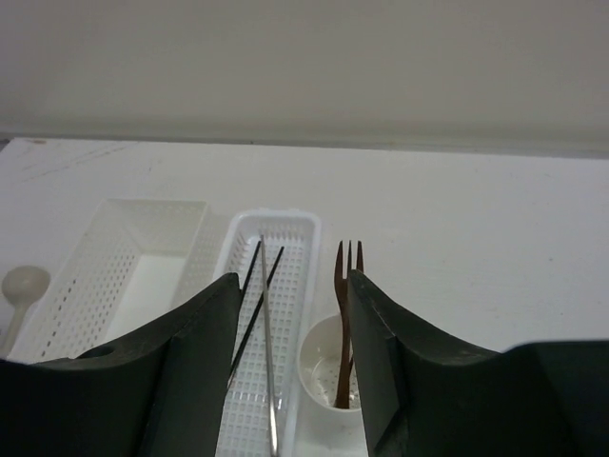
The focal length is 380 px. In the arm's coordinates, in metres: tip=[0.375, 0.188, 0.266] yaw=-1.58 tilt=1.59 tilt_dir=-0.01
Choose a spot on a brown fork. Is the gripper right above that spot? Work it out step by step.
Brown fork: pixel (341, 386)
Going straight down, the gripper lands at: (323, 406)
Error right in the image ≈ 0.013 m
Error up in the image ≈ 0.024 m
Image right, in the arm's axes = (cos(yaw), sin(yaw)) = (cos(-1.58), sin(-1.58)) = (-0.009, -1.000)
Image up, in the arm's axes = (-sin(yaw), cos(yaw)) = (1.000, -0.009)
Move = error right × image right + error up × image up = 0.013 × (-0.009, -1.000) + 0.024 × (1.000, -0.009) = (0.024, -0.013) m
New position = tip + move = (0.375, 0.188) + (0.024, -0.013) = (0.399, 0.175) m
Distance to move = √(0.024² + (-0.013)²) = 0.027 m
Lined up (within 0.02 m)? 0.027 ≥ 0.02, so no
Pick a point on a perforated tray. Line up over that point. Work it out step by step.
Perforated tray: pixel (295, 230)
Going straight down, the gripper lands at: (323, 406)
Error right in the image ≈ -0.031 m
Error up in the image ≈ 0.211 m
Image right, in the arm's axes = (cos(yaw), sin(yaw)) = (cos(-1.58), sin(-1.58)) = (-0.009, -1.000)
Image up, in the arm's axes = (-sin(yaw), cos(yaw)) = (1.000, -0.009)
Move = error right × image right + error up × image up = -0.031 × (-0.009, -1.000) + 0.211 × (1.000, -0.009) = (0.211, 0.029) m
New position = tip + move = (0.375, 0.188) + (0.211, 0.029) = (0.586, 0.217) m
Distance to move = √(0.211² + 0.029²) = 0.213 m
Lined up before moving (within 0.02 m)? 0.213 ≥ 0.02, so no
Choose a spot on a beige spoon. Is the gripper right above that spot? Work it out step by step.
Beige spoon: pixel (24, 283)
Going straight down, the gripper lands at: (323, 406)
Error right in the image ≈ -0.347 m
Error up in the image ≈ 0.155 m
Image right, in the arm's axes = (cos(yaw), sin(yaw)) = (cos(-1.58), sin(-1.58)) = (-0.009, -1.000)
Image up, in the arm's axes = (-sin(yaw), cos(yaw)) = (1.000, -0.009)
Move = error right × image right + error up × image up = -0.347 × (-0.009, -1.000) + 0.155 × (1.000, -0.009) = (0.158, 0.346) m
New position = tip + move = (0.375, 0.188) + (0.158, 0.346) = (0.533, 0.534) m
Distance to move = √(0.158² + 0.346²) = 0.380 m
Lined up (within 0.02 m)? 0.380 ≥ 0.02, so no
